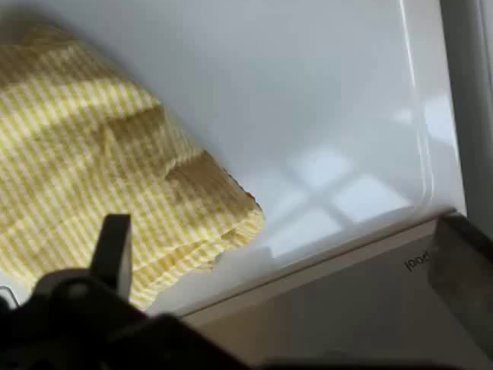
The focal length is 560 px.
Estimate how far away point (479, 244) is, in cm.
13.7
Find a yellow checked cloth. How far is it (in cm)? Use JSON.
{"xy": [39, 147], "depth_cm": 40.5}
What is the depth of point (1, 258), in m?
0.42
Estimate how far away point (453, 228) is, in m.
0.15
